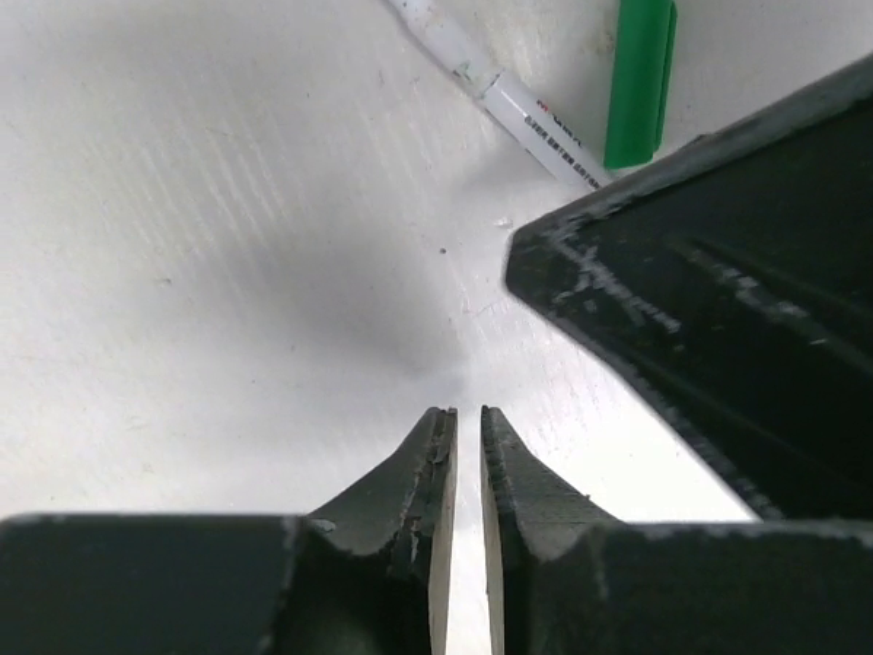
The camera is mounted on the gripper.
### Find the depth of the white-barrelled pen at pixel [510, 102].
The camera is 13.5 cm from the white-barrelled pen at pixel [510, 102].

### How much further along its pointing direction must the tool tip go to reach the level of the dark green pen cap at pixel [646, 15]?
Something like 5.3 cm.

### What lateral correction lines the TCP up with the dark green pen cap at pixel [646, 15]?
Best guess: 3.8 cm to the right.

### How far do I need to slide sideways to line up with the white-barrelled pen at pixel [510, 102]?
I'd say 1.0 cm to the right.

